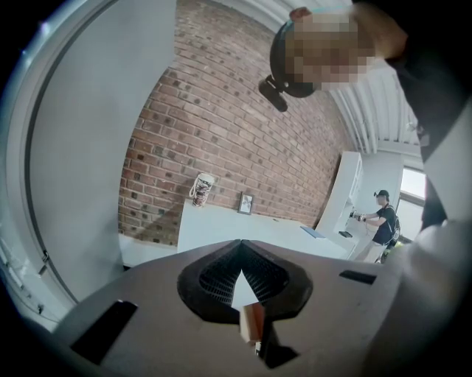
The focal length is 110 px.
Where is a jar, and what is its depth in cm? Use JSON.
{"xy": [203, 189], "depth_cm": 55.8}
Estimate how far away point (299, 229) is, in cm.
85.4
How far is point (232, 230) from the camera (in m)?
0.494
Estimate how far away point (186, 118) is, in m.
0.528
